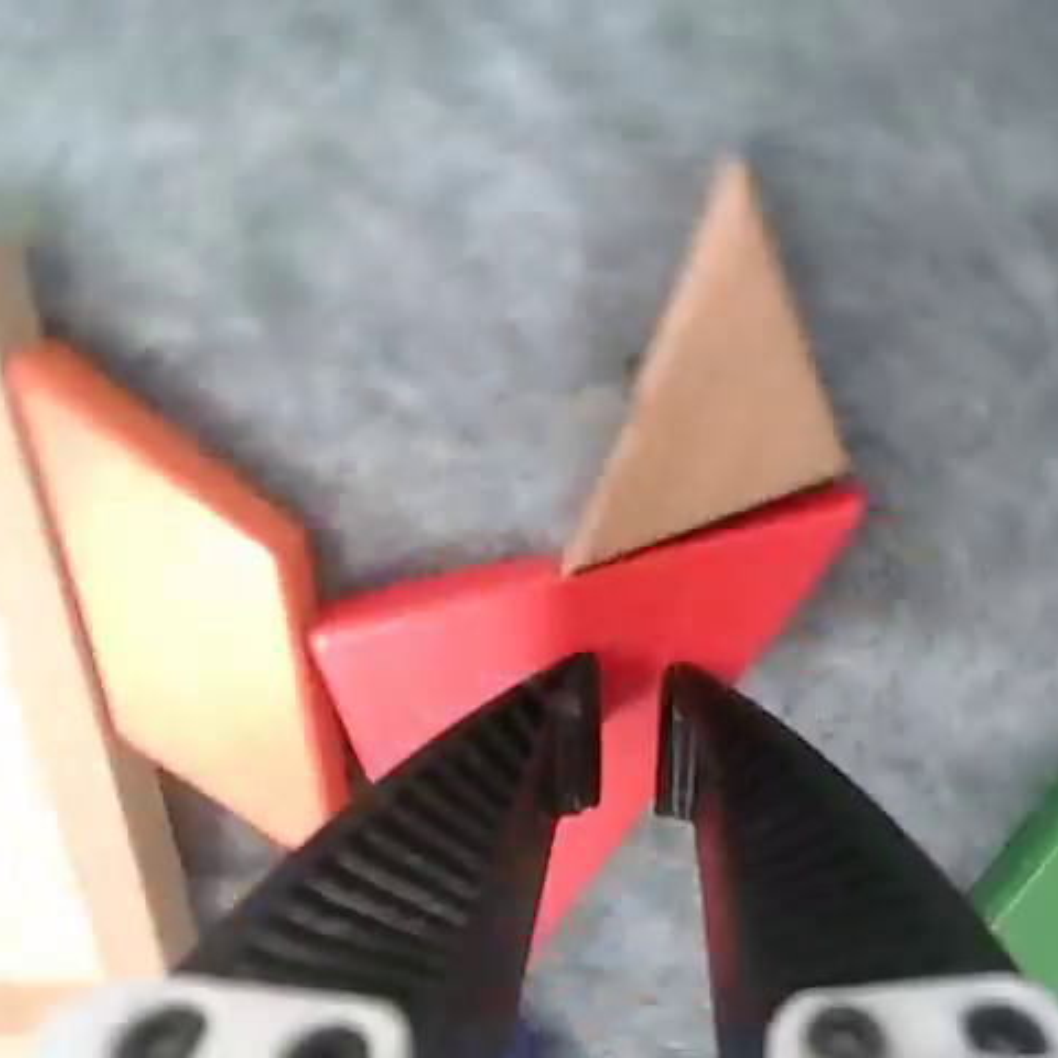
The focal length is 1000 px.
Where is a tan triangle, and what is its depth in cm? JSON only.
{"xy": [713, 406], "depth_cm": 10.6}
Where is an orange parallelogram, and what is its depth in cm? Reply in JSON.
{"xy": [175, 598], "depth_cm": 11.6}
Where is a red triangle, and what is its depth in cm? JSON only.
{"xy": [702, 583], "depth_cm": 11.7}
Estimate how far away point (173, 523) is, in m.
0.111
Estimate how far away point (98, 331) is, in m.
0.112
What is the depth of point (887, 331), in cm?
10.8
